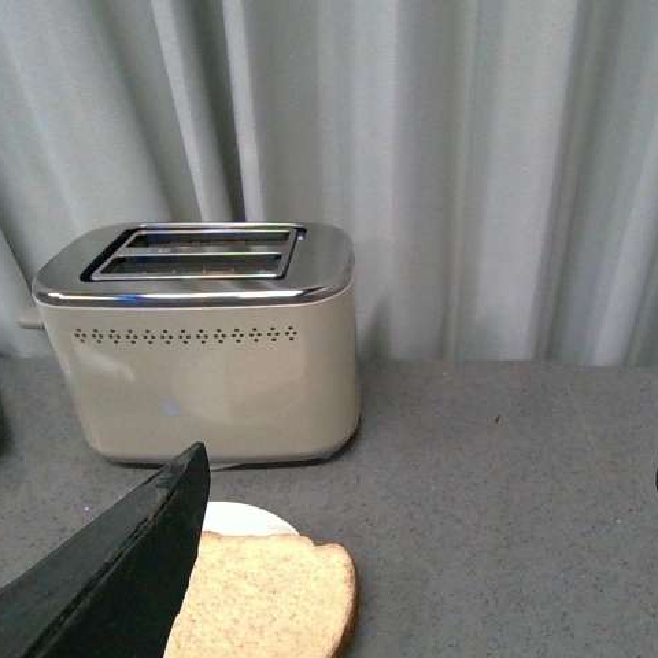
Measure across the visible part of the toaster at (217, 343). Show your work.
Real size ≈ 23.6 cm
Opposite edges: (55, 351), (355, 338)
Size in the image = √((355 − 55)² + (351 − 338)²) = 300 px
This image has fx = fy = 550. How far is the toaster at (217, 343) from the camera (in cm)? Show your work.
Distance = focal length × real size / size in the image = 550 × 23.6 / 300 = 43.3 cm
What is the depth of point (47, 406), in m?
0.57
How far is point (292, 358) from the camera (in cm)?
42.5
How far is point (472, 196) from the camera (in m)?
0.58
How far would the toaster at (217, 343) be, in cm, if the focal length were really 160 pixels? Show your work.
Distance = focal length × real size / size in the image = 160 × 23.6 / 300 = 12.6 cm
